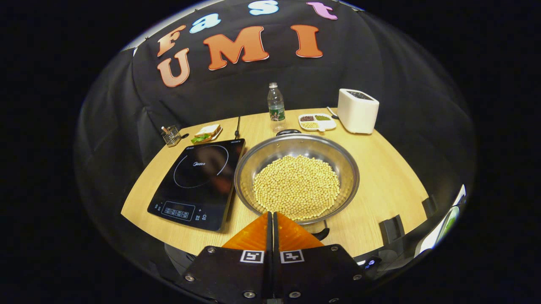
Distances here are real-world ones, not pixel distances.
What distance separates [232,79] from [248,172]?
0.660 metres

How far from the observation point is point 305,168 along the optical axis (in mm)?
326

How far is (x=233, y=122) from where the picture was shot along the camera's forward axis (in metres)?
0.715

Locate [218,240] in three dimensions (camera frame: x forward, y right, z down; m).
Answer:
(0.206, -0.104, 0.192)

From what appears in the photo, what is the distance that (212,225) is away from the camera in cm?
19.4

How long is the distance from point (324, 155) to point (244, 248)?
1.022 feet

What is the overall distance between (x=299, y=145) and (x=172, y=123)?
97.6cm

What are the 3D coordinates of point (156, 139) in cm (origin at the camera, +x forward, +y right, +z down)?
(82.6, -96.7, -15.6)

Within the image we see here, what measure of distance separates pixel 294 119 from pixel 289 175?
41.3cm

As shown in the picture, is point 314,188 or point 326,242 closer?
point 326,242

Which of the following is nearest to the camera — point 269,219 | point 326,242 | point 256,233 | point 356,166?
point 256,233

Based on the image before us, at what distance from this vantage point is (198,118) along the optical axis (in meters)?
0.802

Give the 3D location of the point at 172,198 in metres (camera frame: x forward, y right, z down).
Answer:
(0.249, -0.238, 0.119)

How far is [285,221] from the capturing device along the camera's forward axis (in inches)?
4.64

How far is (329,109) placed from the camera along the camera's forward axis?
2.211 feet

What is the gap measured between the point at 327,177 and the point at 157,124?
47.65 inches

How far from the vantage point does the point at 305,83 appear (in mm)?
682

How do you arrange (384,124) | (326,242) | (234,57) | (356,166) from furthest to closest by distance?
1. (384,124)
2. (234,57)
3. (356,166)
4. (326,242)

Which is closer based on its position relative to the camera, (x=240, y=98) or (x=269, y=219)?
(x=269, y=219)

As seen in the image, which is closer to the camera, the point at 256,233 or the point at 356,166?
the point at 256,233

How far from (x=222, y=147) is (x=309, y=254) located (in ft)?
1.345

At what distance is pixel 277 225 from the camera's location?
0.112m

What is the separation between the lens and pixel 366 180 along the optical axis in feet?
0.925
